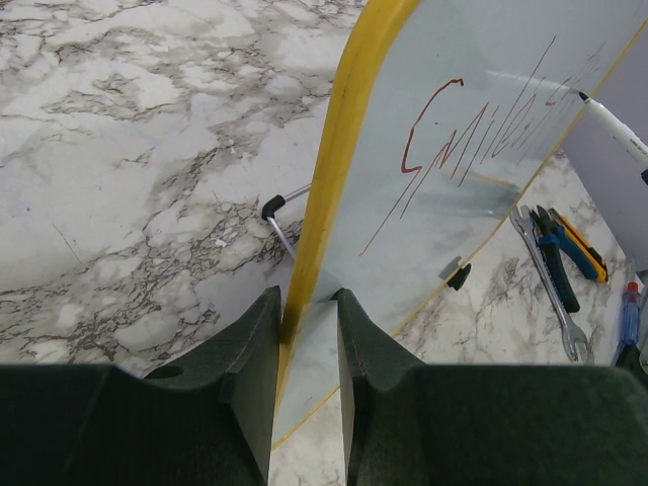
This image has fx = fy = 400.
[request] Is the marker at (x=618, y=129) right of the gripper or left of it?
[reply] Hmm, right.
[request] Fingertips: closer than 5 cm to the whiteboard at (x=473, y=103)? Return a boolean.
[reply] false
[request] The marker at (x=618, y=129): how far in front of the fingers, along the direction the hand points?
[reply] Around 15.1 cm to go.
